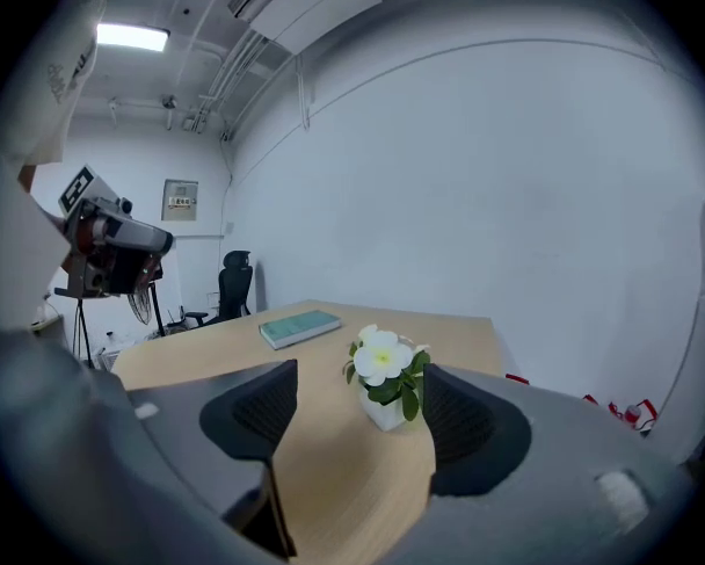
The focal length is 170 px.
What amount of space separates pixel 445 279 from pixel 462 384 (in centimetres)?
68.7

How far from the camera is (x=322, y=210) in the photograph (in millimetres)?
1013

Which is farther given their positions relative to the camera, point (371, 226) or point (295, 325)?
point (371, 226)

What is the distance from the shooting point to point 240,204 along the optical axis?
178.4cm

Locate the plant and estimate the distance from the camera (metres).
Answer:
(386, 386), 0.187 metres

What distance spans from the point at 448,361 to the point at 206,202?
2845mm

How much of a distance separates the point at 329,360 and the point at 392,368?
26.4 cm

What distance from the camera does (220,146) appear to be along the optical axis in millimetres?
1771

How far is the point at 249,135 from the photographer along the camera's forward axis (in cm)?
158.9

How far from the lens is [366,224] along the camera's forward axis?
847 mm

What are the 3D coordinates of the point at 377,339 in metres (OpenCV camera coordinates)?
(0.030, 0.070, 0.208)

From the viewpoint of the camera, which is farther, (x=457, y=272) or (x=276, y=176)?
(x=276, y=176)

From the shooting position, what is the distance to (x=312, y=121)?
98.0 centimetres

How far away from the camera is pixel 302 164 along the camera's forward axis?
1.08 meters

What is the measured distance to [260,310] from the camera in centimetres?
172.8

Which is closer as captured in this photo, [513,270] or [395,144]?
[513,270]

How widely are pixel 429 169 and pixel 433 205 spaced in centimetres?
16.1

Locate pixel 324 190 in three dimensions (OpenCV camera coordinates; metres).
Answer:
(-0.174, -0.555, 0.988)
